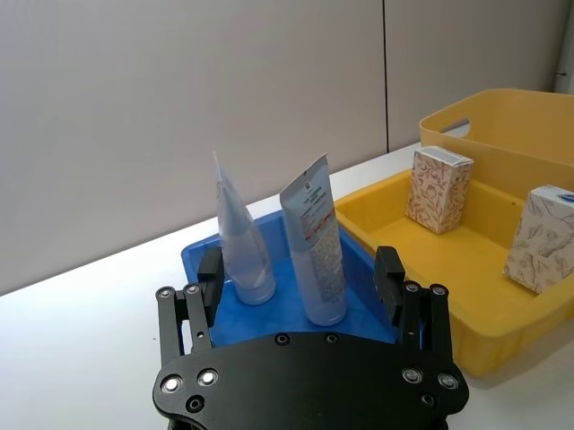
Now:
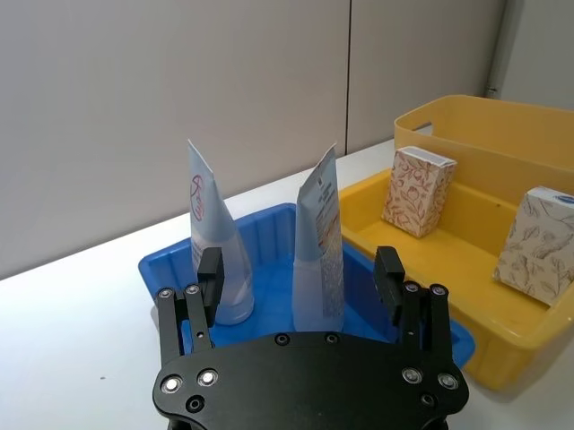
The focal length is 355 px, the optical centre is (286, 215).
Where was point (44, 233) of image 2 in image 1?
[120, 226]
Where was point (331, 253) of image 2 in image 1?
[322, 246]
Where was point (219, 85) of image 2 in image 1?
[256, 98]
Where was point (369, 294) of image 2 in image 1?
[368, 284]
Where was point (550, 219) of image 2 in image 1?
[551, 217]
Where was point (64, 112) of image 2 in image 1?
[131, 131]
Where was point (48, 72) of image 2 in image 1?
[118, 102]
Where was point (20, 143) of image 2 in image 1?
[101, 158]
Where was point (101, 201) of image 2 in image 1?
[162, 200]
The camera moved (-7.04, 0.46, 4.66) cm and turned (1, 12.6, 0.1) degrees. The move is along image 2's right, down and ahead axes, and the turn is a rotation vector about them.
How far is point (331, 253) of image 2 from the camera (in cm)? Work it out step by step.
Match in image 1: (322, 246)
Lens distortion: small
Corrected for the turn = (322, 246) rotated by (-1, -12.6, -0.1) degrees = (244, 252)
Shift in x = 244 - 331 = -87 px
Pixels from centre = 244 - 286 = -42 px
Depth = (focal length * move right - pixels from centre * move ahead) / shift = (355 * (-7.04) - (-42) * 4.66) / (-87) = (-2499.2 - (-195.72)) / (-87) = -2303.48 / (-87) = 26.5 cm
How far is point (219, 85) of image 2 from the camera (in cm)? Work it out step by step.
Match in image 1: (256, 98)
Lens distortion: small
Corrected for the turn = (256, 98) rotated by (-1, -12.6, -0.1) degrees = (175, 100)
Shift in x = 175 - 219 = -44 px
Pixels from centre = 175 - 286 = -111 px
Depth = (focal length * move right - pixels from centre * move ahead) / shift = (355 * (-7.04) - (-111) * 4.66) / (-44) = (-2499.2 - (-517.26)) / (-44) = -1981.94 / (-44) = 45.0 cm
